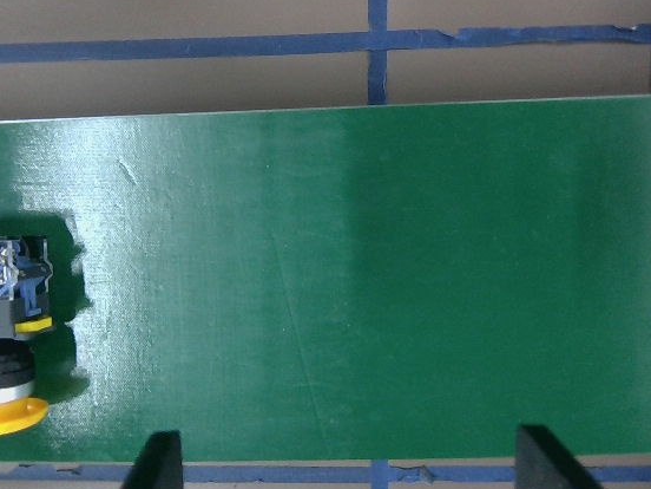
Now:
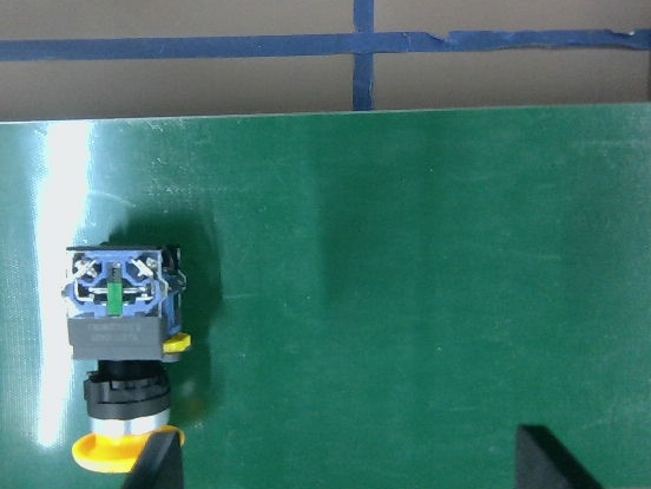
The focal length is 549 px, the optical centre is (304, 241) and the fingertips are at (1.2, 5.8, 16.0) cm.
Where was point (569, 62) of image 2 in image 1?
[574, 56]
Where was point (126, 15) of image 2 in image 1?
[155, 17]
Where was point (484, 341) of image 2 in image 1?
[494, 325]
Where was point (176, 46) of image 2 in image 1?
[201, 46]
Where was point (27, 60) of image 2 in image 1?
[63, 61]
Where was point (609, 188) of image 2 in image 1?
[613, 178]
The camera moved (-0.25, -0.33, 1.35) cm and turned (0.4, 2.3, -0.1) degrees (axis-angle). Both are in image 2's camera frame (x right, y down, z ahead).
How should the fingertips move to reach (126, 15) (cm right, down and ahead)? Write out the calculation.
Match in image 1: (155, 17)
Lens distortion: small
Without the rotation = (155, 17) rotated by (-0.4, -2.3, 0.1) degrees = (132, 19)
Shift in x = 132 − 126 = 6 px, too small to triangulate
Estimated depth ≈ 26.9 cm
Right of the camera = (x − centre x) × depth / focal length = (126 − 304) × 26.9 / 549 = -8.7 cm
Down from the camera = (y − centre y) × depth / focal length = (15 − 241) × 26.9 / 549 = -11.1 cm
From the fingertips = (right, down, depth) − fingertips = (-8.7, -11.1, 26.9) − (1.2, 5.8, 16.0) = (-9.9, -16.9, 10.9) cm
Would closing now pinch that exact spot? no
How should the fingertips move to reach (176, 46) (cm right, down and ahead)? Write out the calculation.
Match in image 1: (201, 46)
Lens distortion: small
Without the rotation = (201, 46) rotated by (-0.4, -2.3, 0.1) degrees = (179, 48)
Shift in x = 179 − 176 = 3 px, too small to triangulate
Estimated depth ≈ 27.0 cm
Right of the camera = (x − centre x) × depth / focal length = (176 − 304) × 27.0 / 549 = -6.3 cm
Down from the camera = (y − centre y) × depth / focal length = (46 − 241) × 27.0 / 549 = -9.6 cm
From the fingertips = (right, down, depth) − fingertips = (-6.3, -9.6, 27.0) − (1.2, 5.8, 16.0) = (-7.5, -15.4, 11.0) cm
Would closing now pinch that exact spot? no
